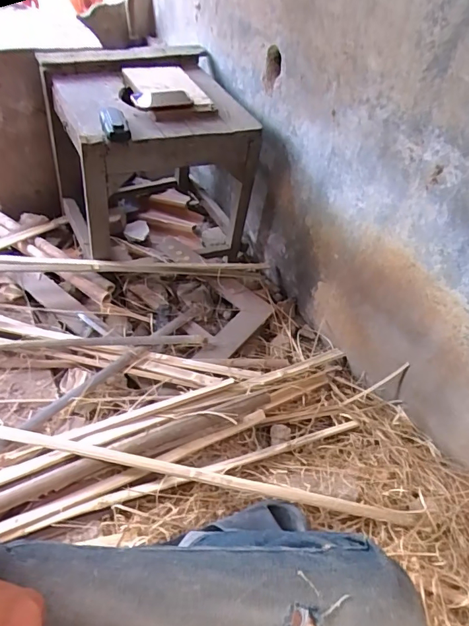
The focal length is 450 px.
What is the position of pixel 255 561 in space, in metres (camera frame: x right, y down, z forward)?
(0.017, 0.204, 0.370)

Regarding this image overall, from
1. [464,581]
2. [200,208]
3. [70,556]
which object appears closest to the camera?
[70,556]

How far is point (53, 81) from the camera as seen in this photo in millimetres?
1156

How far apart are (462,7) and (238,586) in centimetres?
78.4

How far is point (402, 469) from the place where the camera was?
889 millimetres

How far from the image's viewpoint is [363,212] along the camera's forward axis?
940 millimetres

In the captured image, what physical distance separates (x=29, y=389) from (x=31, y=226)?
1.966ft

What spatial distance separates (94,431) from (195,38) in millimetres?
1227

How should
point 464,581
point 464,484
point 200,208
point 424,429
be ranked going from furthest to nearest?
1. point 200,208
2. point 424,429
3. point 464,484
4. point 464,581

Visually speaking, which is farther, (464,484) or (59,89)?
(59,89)

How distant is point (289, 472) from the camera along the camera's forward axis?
88.8cm

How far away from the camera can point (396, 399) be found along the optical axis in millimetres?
1007

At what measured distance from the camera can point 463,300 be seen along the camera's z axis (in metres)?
0.785

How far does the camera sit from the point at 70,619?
345 millimetres

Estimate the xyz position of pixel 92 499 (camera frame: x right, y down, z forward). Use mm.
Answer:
(-255, 335, 805)

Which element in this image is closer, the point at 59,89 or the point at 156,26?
the point at 59,89

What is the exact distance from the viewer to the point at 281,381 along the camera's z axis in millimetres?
1042

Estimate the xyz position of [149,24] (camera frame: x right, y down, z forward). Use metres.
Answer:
(-0.318, -1.078, 1.682)

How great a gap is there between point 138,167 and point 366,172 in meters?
0.516

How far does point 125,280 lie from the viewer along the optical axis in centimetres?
121.4

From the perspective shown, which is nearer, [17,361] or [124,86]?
[17,361]

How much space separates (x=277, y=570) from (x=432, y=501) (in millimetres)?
605

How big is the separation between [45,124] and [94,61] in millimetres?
222
